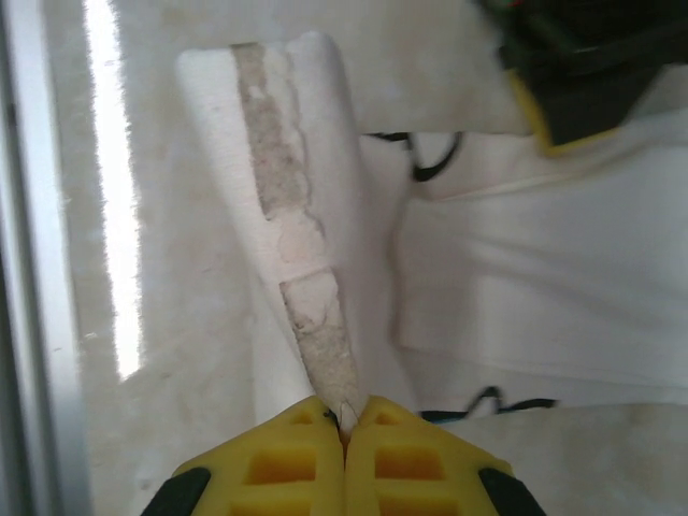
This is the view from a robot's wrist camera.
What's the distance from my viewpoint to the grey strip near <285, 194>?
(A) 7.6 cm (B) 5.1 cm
A
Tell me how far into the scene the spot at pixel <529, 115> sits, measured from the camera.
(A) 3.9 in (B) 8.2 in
B
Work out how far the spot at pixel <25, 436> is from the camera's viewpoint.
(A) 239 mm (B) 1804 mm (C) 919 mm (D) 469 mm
A
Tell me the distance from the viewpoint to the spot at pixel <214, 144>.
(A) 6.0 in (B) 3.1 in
B
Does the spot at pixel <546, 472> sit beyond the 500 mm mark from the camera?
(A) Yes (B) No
B
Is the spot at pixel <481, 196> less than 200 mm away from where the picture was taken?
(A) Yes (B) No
B
